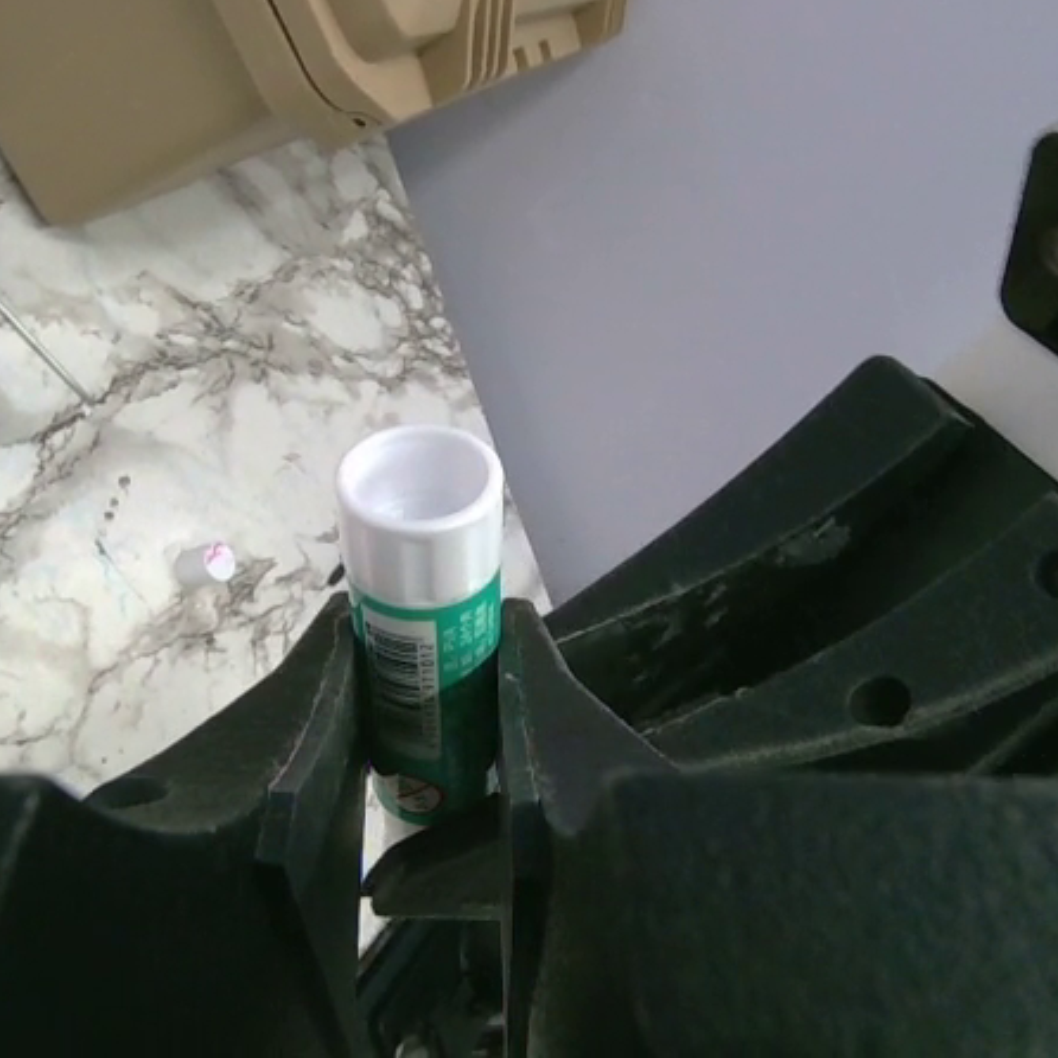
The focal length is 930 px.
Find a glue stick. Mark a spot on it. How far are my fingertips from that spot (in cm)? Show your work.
Where the fingertips would meet: at (437, 618), depth ~ 14.9 cm
Glue stick: at (421, 487), depth ~ 10.8 cm
Forward = object depth - fingertip depth = 10.8 - 14.9 = -4.1 cm
Right of the fingertips ~ 0.0 cm
Down from the fingertips ~ -2.0 cm
Total distance = sqrt(forward**2 + right**2 + down**2) = sqrt((-4.1)**2 + 0.0**2 + (-2.0)**2) = 4.6 cm
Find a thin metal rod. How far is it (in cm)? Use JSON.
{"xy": [10, 316], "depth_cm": 39.9}
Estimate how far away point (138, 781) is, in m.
0.076
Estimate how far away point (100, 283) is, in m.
0.450
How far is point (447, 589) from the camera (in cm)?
10.8
